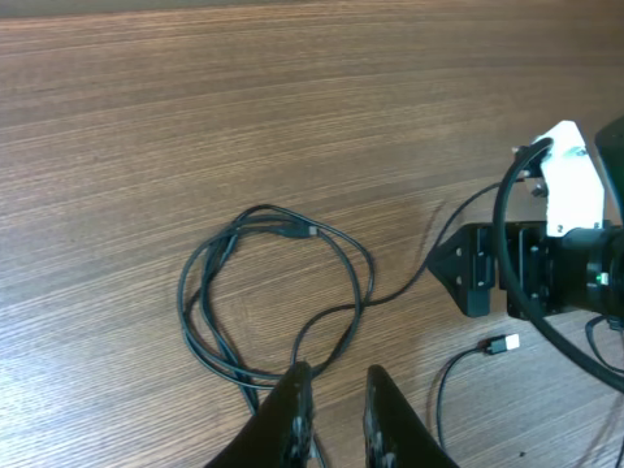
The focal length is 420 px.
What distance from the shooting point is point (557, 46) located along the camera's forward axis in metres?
0.501

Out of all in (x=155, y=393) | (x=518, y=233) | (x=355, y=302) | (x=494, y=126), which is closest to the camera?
(x=518, y=233)

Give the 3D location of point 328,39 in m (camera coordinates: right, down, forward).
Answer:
(0.017, -0.200, 0.434)

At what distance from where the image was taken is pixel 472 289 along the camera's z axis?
286 millimetres

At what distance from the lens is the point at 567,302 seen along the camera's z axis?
0.881 ft

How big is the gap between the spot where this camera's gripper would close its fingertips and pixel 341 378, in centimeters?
25.6

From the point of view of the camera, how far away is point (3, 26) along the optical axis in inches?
14.62

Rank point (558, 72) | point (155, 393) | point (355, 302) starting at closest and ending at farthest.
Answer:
point (155, 393), point (355, 302), point (558, 72)

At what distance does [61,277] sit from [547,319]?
0.419 meters

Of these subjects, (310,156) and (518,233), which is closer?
(518,233)

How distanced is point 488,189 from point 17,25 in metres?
0.451

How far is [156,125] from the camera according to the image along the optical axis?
0.371m

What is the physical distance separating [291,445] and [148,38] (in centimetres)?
41.7

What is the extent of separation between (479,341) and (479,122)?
0.230 meters

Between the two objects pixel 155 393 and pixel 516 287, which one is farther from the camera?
pixel 155 393

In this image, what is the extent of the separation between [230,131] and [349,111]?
0.117 metres

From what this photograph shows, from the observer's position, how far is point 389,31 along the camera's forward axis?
453mm

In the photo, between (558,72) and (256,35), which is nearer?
(256,35)

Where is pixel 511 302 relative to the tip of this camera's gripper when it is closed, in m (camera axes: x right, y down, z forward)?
(0.128, 0.012, 0.179)

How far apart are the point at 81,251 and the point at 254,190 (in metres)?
0.140

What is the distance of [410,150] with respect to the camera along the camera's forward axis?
1.355ft

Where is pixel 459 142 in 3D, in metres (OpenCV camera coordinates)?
(0.153, -0.095, 0.428)

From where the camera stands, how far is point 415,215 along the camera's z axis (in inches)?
15.48

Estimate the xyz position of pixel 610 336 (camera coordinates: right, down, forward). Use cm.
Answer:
(29.7, 10.2, 39.5)

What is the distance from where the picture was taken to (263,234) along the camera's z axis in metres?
0.360

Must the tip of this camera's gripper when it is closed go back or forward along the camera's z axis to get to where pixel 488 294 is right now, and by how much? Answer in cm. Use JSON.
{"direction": "forward", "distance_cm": 19.9}

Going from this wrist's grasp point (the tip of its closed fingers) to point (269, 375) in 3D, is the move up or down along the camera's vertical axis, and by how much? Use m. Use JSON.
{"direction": "down", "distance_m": 0.074}
